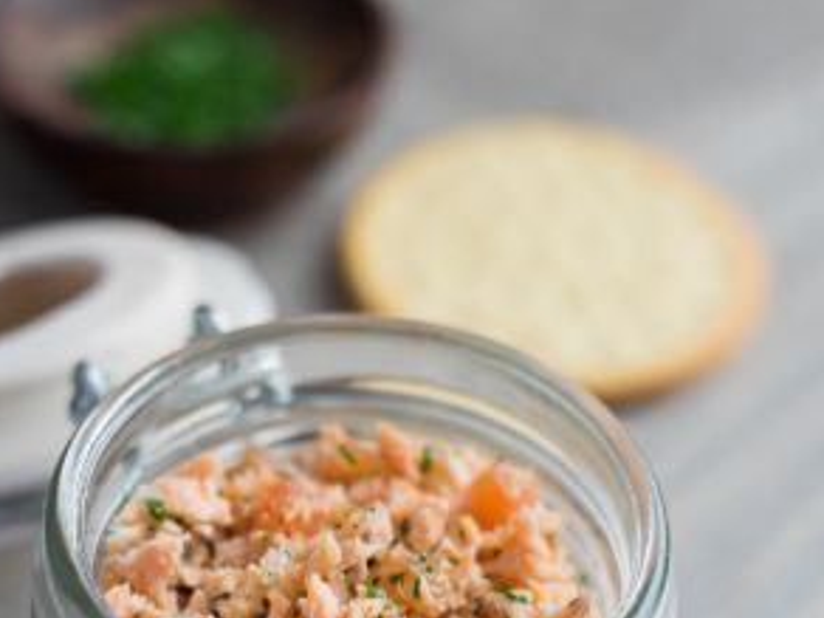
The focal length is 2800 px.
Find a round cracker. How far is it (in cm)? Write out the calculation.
Pixel: (562, 249)
Edges: (354, 204), (760, 294)
Size in the image = √((760 − 354)² + (294 − 204)²) = 416 px
Real size ≈ 7.6 cm
Distance from the camera = focal length × real size ÷ size in the image = 2800 × 7.6 ÷ 416 = 51.2 cm
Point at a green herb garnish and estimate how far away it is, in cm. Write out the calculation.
Pixel: (187, 80)
Edges: (74, 94), (292, 69)
Size in the image = √((292 − 74)² + (94 − 69)²) = 219 px
Real size ≈ 4.1 cm
Distance from the camera = focal length × real size ÷ size in the image = 2800 × 4.1 ÷ 219 = 52.4 cm
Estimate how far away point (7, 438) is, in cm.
44.3
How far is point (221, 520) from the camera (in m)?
0.382
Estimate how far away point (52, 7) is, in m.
0.537
